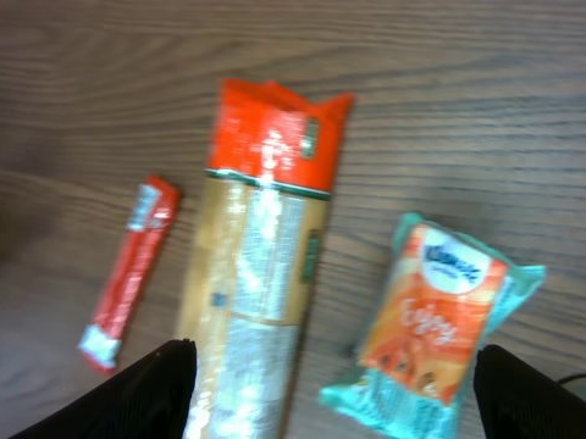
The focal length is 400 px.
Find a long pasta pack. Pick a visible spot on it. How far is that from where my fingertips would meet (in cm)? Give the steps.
Where the fingertips would meet: pixel (334, 362), depth ≈ 9.5 cm
Long pasta pack: pixel (280, 132), depth ≈ 23.0 cm
Ahead = object depth − fingertip depth = 23.0 − 9.5 = 13.5 cm
Right of the fingertips ≈ -3.2 cm
Down from the fingertips ≈ -8.4 cm
Total distance = √(ahead² + right² + down²) = √(13.5² + (-3.2)² + (-8.4)²) = 16.2 cm
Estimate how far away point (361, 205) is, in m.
0.252
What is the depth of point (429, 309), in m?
0.188
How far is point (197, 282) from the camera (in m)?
0.252
